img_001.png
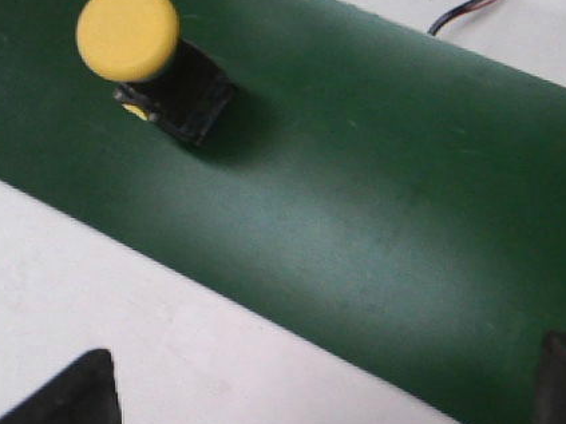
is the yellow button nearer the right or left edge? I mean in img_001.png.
Left.
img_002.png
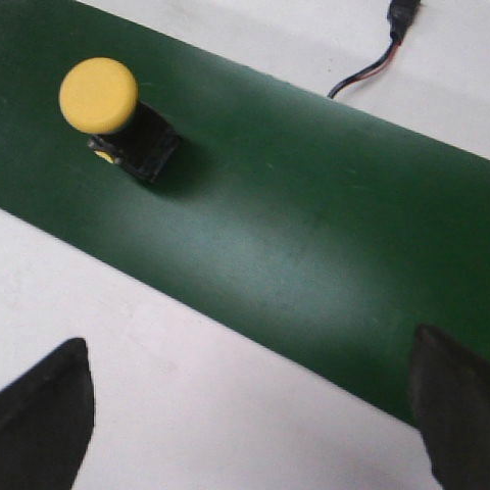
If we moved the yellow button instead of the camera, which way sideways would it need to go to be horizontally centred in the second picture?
Right.
